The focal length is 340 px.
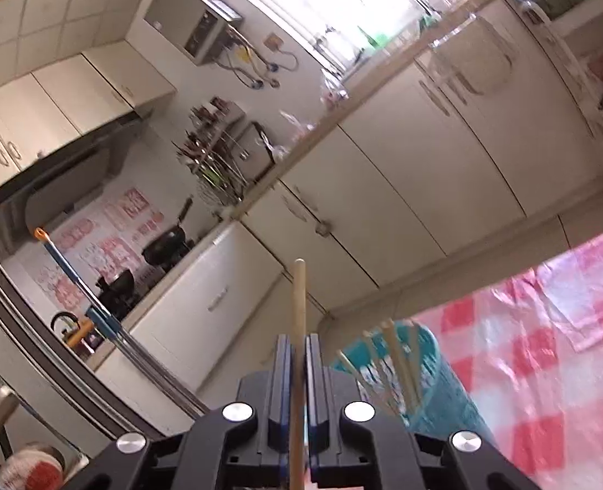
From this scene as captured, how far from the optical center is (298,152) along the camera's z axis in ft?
4.24

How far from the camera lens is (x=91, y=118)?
148.2 cm

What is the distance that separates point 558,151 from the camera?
0.83 m

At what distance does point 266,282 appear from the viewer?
5.198 feet

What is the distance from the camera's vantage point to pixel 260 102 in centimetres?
180.2

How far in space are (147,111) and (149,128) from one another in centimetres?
46.3

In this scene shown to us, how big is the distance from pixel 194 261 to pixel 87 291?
750 millimetres

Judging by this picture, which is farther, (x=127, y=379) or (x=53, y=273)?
(x=53, y=273)

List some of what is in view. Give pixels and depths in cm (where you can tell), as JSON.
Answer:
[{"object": "basket", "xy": [437, 389], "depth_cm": 19.2}, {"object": "single wooden chopstick", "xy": [299, 301]}]

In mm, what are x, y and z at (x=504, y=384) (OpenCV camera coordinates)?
(216, 145, 293)

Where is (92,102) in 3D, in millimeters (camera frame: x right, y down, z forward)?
(-1156, -813, 1522)

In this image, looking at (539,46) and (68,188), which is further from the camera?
(68,188)

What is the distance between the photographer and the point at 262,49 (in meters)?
1.60

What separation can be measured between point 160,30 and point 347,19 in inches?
41.47

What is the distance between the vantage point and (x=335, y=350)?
152.1 cm

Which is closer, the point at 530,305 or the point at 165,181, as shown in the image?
the point at 530,305

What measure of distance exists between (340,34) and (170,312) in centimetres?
150.6

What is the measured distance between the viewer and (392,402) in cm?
26.2
